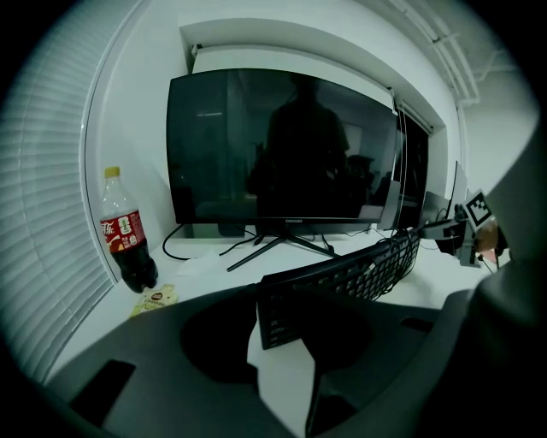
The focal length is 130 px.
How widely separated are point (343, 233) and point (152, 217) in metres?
0.774

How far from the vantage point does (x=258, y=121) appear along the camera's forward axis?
236 millimetres

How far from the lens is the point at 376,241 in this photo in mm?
449

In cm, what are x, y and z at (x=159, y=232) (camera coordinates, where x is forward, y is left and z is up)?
(42.3, 46.0, -5.3)

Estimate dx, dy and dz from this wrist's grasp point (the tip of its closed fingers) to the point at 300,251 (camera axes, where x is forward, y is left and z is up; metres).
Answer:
(0.279, -0.077, -0.048)

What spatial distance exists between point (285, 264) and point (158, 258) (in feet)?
1.241

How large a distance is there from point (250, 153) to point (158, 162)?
0.453 meters

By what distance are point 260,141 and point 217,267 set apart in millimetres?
318

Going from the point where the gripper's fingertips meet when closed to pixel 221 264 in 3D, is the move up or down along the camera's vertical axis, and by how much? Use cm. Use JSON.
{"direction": "down", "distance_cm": 6.7}

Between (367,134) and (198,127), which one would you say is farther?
(367,134)

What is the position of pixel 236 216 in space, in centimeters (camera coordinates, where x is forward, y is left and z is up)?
(31.5, 9.2, 0.6)

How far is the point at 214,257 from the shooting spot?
33.0 cm

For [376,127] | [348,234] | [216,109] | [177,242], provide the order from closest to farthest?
[216,109]
[376,127]
[177,242]
[348,234]

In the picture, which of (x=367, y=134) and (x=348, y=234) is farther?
(x=348, y=234)

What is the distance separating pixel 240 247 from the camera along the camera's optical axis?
0.401 m

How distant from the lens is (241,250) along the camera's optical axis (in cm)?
38.7

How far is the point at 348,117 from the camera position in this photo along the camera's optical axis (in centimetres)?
24.2

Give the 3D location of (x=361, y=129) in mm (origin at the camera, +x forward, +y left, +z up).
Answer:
(254, -228, 231)

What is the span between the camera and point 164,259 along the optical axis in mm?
304

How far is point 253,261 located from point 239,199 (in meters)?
0.167

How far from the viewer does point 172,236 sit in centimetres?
44.2

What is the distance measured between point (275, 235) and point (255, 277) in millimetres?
188

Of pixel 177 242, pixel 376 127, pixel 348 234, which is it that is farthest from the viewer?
pixel 348 234

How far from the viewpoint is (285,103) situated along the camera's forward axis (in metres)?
0.225

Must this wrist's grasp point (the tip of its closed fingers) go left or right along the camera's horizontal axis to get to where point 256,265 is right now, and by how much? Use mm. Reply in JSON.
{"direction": "left", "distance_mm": 50}

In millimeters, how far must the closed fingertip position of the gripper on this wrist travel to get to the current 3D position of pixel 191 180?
293

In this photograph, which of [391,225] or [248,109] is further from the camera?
[391,225]
